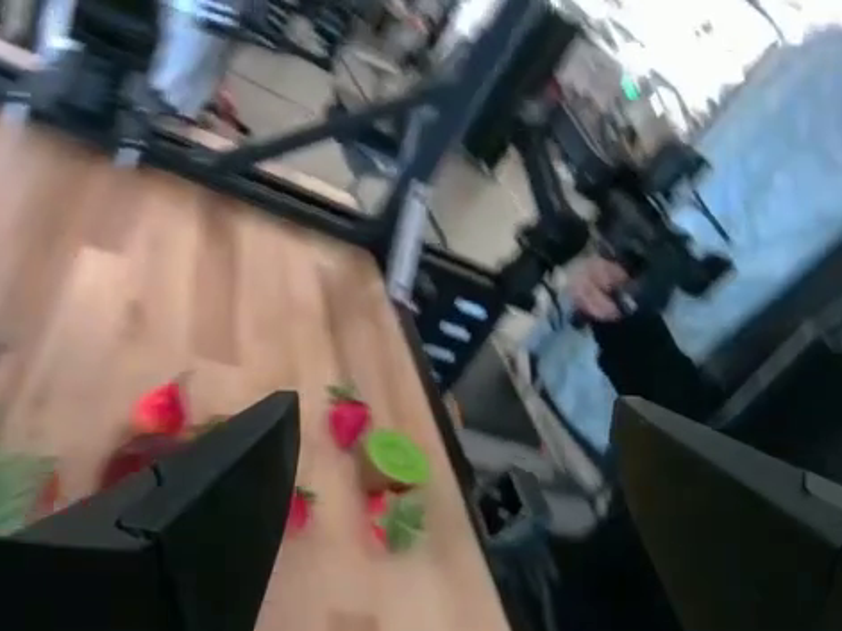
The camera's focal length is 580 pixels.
Which side of the fingers is the red strawberry at column 347, row 408 on, and how far over? Measure in centimetres.
Left by 5.2cm

find the forward offset of the red strawberry at column 347, row 408 from the fingertips along the gripper's pointing direction
Measure in centimetres.
30.3cm

